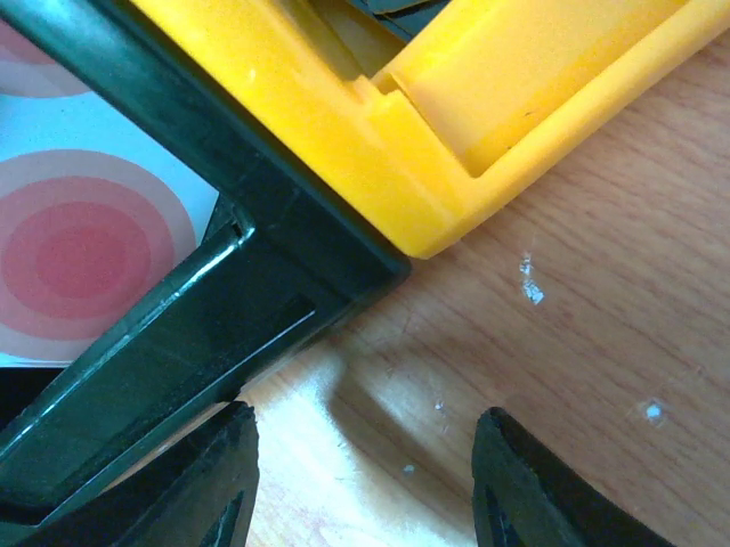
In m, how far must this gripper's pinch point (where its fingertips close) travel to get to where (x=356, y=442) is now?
0.02

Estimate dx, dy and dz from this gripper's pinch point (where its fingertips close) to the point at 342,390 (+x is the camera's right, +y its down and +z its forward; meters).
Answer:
(-0.007, -0.003, 0.015)

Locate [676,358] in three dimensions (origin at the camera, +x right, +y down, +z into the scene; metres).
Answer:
(0.060, 0.017, 0.084)

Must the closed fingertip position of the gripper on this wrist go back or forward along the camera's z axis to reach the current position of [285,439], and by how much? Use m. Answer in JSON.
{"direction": "forward", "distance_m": 0.021}

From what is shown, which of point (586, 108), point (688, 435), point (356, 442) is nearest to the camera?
point (586, 108)

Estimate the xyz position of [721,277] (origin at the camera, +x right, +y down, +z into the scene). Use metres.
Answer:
(0.066, 0.001, 0.082)

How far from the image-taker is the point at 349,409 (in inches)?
4.33

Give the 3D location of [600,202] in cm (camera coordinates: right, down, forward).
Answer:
(4.8, -1.4, 9.0)

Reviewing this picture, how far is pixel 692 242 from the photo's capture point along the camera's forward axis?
0.08 meters

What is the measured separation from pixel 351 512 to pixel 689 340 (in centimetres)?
8.4

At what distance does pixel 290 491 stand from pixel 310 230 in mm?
80

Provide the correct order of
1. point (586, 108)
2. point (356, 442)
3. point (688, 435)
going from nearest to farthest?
point (586, 108)
point (688, 435)
point (356, 442)

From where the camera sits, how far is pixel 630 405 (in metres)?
0.09

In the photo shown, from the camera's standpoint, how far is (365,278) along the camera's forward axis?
75mm

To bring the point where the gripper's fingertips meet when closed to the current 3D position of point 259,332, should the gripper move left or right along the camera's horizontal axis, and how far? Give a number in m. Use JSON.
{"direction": "left", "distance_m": 0.020}

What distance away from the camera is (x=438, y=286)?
10.2 centimetres

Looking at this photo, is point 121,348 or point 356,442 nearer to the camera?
point 121,348

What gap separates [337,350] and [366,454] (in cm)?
2.6

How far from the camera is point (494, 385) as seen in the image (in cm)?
9.7

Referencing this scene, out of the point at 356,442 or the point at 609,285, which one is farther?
the point at 356,442

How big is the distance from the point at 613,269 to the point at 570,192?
0.02m

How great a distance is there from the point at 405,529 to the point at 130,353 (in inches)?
2.88

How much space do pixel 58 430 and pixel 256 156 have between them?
7.0 centimetres

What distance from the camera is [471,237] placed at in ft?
0.33

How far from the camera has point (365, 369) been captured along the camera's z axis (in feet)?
0.36

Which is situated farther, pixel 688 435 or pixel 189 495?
pixel 688 435

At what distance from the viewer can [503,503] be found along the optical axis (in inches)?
3.04
